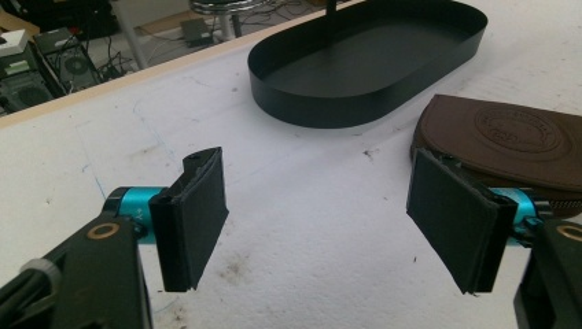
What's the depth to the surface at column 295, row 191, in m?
Its depth is about 0.204 m.
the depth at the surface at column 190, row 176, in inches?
About 3.4 in from the camera.
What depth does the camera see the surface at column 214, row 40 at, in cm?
It's 197.3 cm away.
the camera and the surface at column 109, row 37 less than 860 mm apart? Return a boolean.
false
